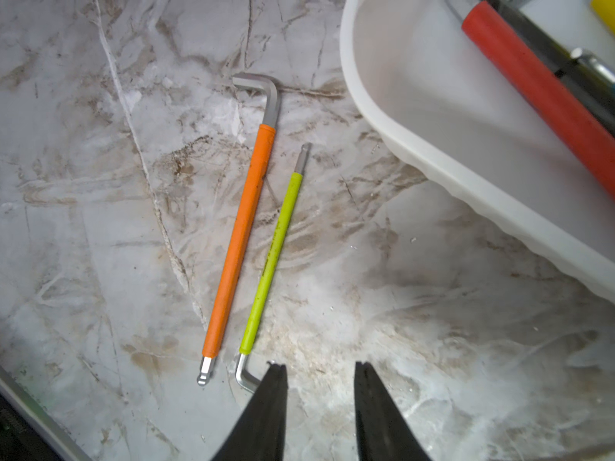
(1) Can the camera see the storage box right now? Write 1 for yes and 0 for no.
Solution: 1
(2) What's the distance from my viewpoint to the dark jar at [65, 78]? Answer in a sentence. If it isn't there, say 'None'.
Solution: None
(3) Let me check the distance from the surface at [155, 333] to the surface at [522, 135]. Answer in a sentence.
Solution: The distance of the surface at [155, 333] from the surface at [522, 135] is about 28 cm.
